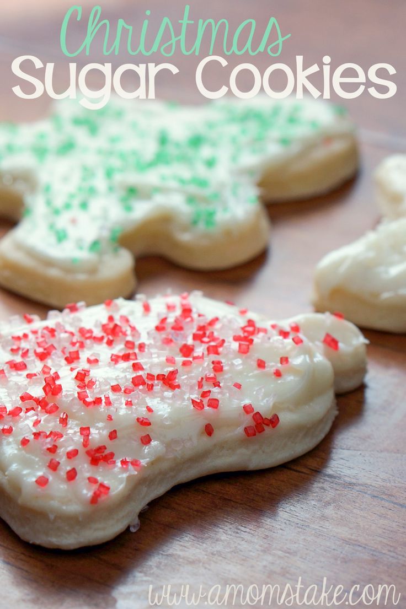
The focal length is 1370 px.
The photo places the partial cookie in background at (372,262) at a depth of 0.337 m.
